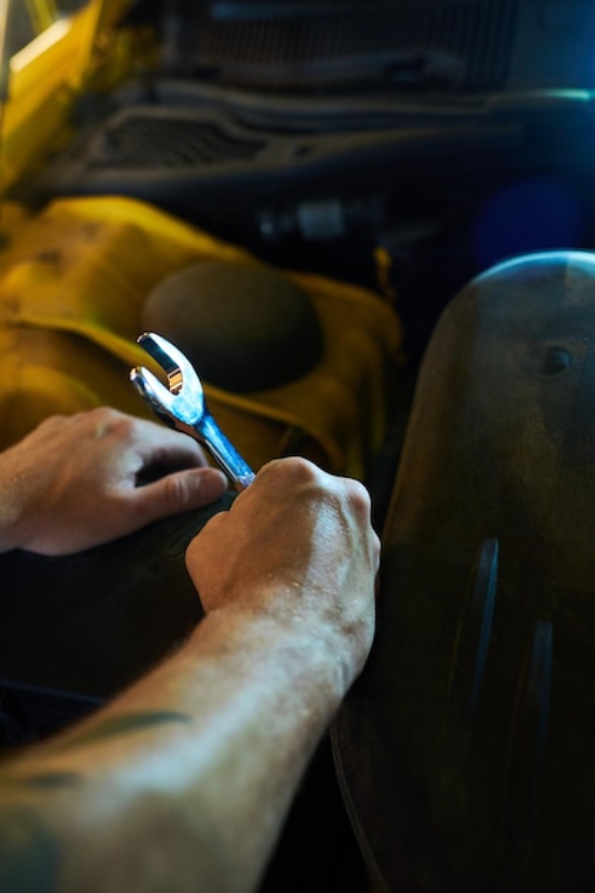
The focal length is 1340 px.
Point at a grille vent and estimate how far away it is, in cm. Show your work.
Position in the image: (169, 143)
Edge pixels: (99, 141), (264, 144)
Span in the image = √((264 − 99)² + (144 − 141)²) = 165 px
True span ≈ 22.0 cm
Depth = focal length × true span ÷ span in the image = 1340 × 22.0 ÷ 165 = 178.7 cm
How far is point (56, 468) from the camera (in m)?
1.228
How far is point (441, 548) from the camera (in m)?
1.097
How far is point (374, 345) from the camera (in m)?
1.657
